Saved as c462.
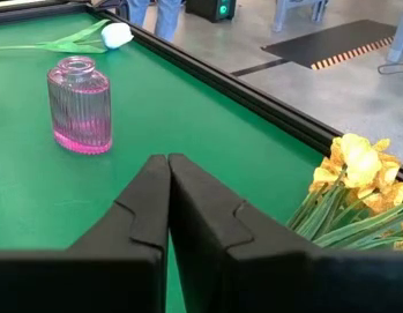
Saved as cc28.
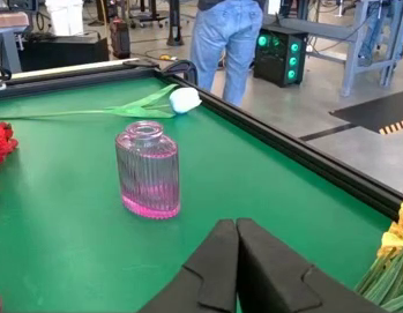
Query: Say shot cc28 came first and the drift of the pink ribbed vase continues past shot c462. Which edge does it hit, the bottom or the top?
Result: the top
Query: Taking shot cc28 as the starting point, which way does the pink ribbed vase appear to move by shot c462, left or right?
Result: left
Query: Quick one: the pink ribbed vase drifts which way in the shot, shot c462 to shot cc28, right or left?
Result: right
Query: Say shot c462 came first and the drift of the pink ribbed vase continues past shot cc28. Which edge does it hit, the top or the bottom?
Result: the bottom
